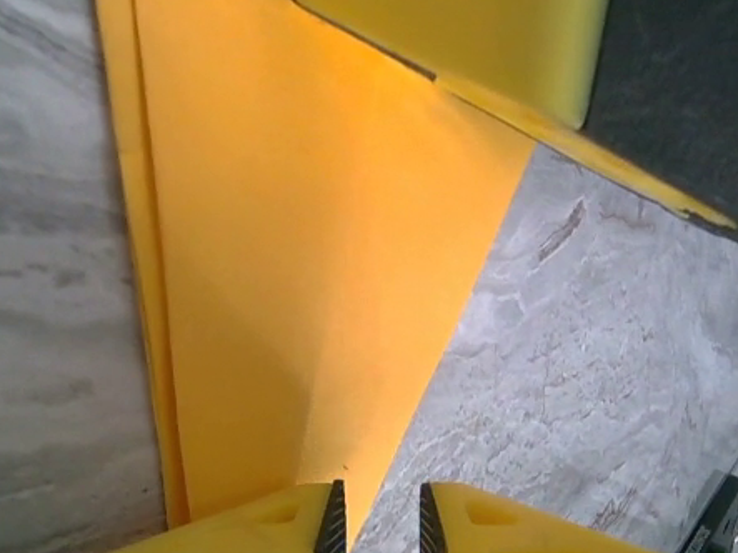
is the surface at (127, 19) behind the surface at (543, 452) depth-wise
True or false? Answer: false
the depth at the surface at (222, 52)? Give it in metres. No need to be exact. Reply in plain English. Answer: The depth is 0.07 m.
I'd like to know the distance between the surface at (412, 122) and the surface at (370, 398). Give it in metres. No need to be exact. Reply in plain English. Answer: Approximately 0.05 m.
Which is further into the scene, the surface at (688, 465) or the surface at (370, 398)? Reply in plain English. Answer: The surface at (688, 465), by depth.
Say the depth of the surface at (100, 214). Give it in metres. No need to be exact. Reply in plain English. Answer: 0.07 m from the camera.
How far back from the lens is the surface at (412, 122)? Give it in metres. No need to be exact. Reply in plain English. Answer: Maybe 0.10 m.
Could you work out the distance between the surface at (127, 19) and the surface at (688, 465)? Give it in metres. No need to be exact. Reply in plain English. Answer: I get 0.33 m.
